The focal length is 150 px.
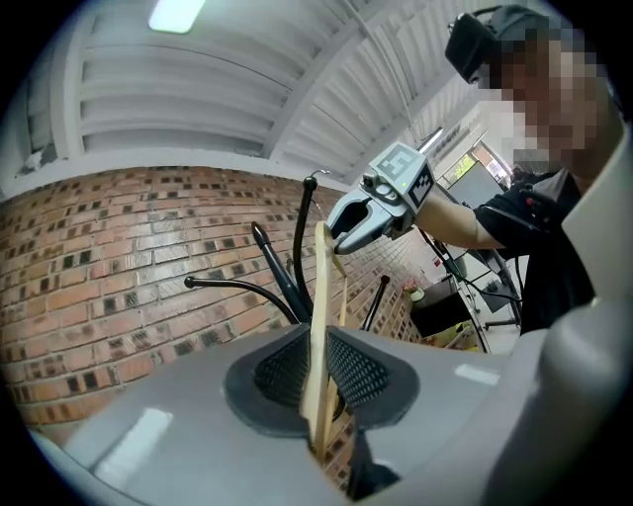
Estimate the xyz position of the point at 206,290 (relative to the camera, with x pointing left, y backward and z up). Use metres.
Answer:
(0.334, -0.398, -0.119)

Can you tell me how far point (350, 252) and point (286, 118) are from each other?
130.6 cm

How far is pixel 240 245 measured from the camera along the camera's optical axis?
1.844 ft

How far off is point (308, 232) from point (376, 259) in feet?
2.212

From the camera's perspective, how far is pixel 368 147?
6.256 ft

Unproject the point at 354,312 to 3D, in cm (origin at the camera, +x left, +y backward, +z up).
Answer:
(-20.6, -70.6, -30.7)

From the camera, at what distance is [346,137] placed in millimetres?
1566

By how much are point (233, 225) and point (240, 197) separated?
0.216 meters

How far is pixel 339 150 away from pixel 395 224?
197.1cm

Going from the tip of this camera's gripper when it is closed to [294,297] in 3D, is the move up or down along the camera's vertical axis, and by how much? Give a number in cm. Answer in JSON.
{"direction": "down", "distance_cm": 2.6}

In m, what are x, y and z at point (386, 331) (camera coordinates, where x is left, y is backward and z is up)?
(-0.420, -0.753, -0.462)

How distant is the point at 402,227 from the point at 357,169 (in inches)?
92.16

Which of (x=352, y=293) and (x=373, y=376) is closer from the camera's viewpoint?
(x=373, y=376)

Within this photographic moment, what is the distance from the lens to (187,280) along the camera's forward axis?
217 millimetres

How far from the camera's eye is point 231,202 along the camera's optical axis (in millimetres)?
656

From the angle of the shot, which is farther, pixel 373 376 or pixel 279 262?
pixel 279 262

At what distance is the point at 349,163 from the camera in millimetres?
2052

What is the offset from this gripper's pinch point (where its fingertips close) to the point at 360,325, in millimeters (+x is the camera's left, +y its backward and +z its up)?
(-224, -567, -313)

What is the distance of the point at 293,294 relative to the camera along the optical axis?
0.829 ft

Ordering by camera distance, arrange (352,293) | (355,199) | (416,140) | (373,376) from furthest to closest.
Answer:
(416,140) → (352,293) → (355,199) → (373,376)

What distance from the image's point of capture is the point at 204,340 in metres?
0.318

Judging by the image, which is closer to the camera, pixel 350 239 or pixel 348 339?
pixel 348 339

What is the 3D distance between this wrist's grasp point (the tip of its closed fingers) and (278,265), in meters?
0.183

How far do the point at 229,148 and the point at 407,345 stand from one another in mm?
1539

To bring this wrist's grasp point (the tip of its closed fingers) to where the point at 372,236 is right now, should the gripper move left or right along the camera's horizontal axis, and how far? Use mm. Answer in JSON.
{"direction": "right", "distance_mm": 84}

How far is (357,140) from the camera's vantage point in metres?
1.693

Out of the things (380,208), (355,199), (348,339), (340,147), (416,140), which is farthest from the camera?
(416,140)
